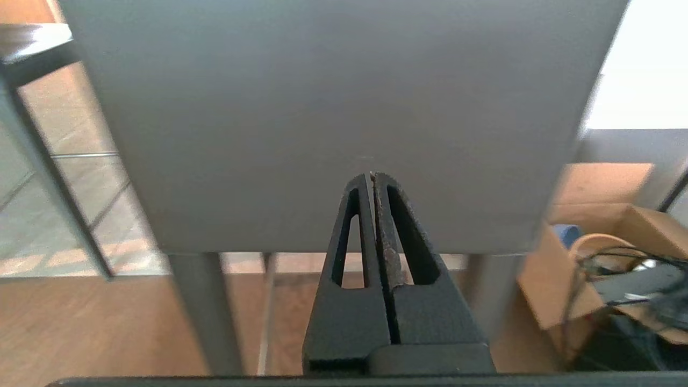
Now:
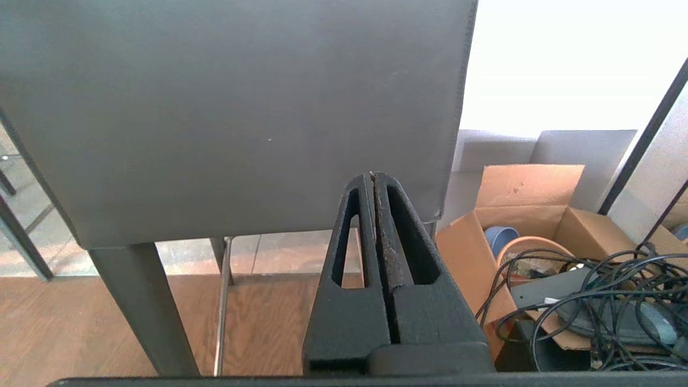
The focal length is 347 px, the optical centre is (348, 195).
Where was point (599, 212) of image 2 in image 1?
[660, 209]
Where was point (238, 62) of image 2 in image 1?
[470, 63]
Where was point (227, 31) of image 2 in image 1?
[471, 34]
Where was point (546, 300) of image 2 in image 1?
[627, 296]
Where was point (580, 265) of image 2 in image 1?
[650, 263]
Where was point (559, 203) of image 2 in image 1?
[621, 201]
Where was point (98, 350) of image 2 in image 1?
[171, 349]
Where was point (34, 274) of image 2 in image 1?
[95, 273]
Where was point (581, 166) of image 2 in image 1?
[648, 165]
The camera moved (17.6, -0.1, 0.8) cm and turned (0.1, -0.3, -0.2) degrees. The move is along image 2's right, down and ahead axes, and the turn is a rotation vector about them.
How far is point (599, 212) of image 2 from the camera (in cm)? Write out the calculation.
Same point in image 1: (660, 209)
Lens distortion: small
Corrected for the turn = (660, 209) rotated by (-0.1, 0.3, 0.2) degrees = (663, 211)
Disparity in x = 663 - 599 = 64 px
Pixels from centre = 663 - 348 = 315 px
Depth = (focal length * move right - pixels from centre * move ahead) / disparity = (347 * 17.6 - 315 * 0.8) / 64 = (6107.2 - 252) / 64 = 5855.2 / 64 = 91.5 cm
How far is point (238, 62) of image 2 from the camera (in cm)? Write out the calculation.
Same point in image 1: (470, 63)
Lens distortion: small
Corrected for the turn = (470, 63) rotated by (-0.1, 0.3, 0.2) degrees = (472, 64)
Disparity in x = 472 - 238 = 234 px
Pixels from centre = 472 - 348 = 124 px
Depth = (focal length * move right - pixels from centre * move ahead) / disparity = (347 * 17.6 - 124 * 0.8) / 234 = (6107.2 - 99.2) / 234 = 6008 / 234 = 25.7 cm
